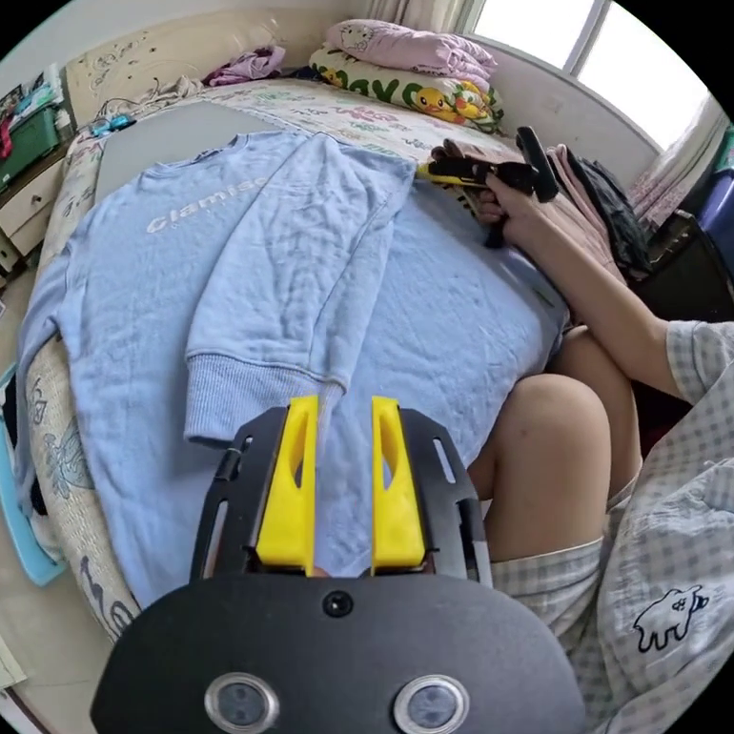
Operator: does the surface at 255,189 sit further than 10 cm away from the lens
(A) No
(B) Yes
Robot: B
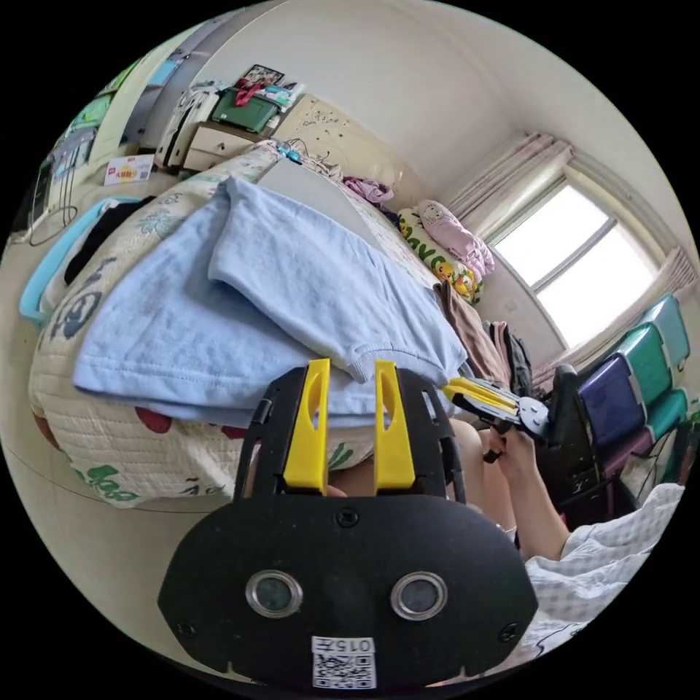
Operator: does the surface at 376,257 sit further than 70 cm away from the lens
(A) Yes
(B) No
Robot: B
